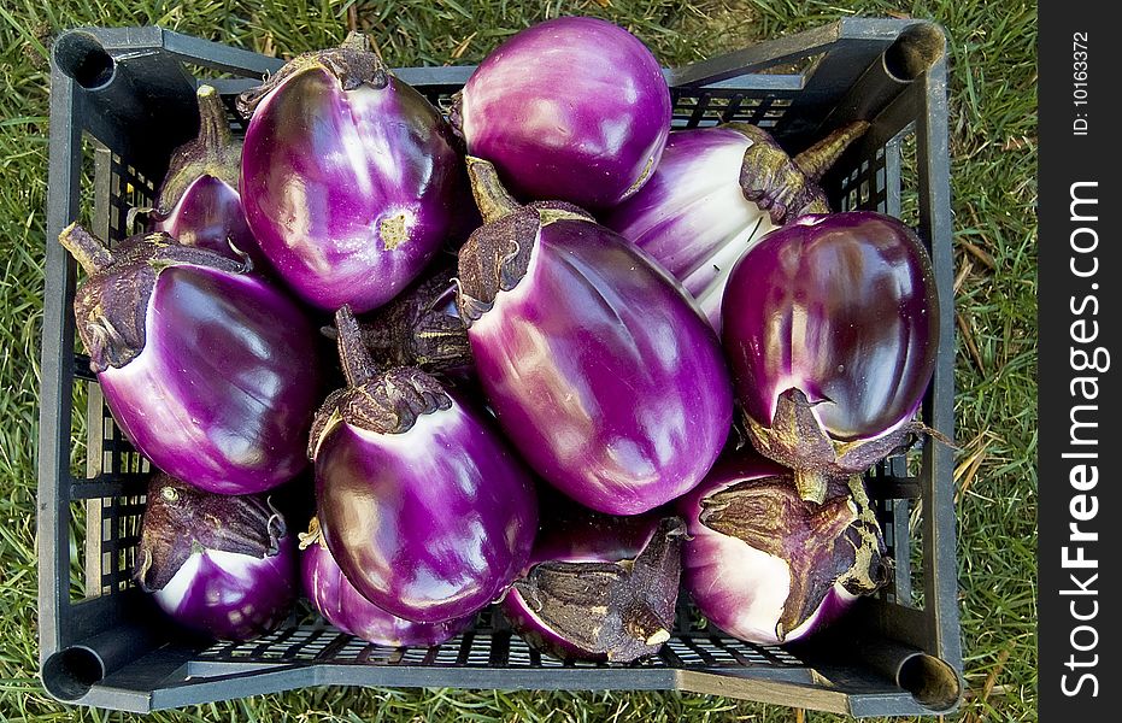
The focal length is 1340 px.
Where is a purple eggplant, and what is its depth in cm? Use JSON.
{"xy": [591, 353], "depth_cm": 52.6}
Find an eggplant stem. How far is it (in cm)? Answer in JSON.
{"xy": [352, 348], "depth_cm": 56.3}
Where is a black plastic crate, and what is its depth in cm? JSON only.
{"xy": [104, 495], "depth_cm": 63.2}
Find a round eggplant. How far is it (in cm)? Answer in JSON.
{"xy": [417, 491], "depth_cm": 53.8}
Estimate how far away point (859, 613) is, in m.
0.67
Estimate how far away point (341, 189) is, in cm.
56.1
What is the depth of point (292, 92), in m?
0.57
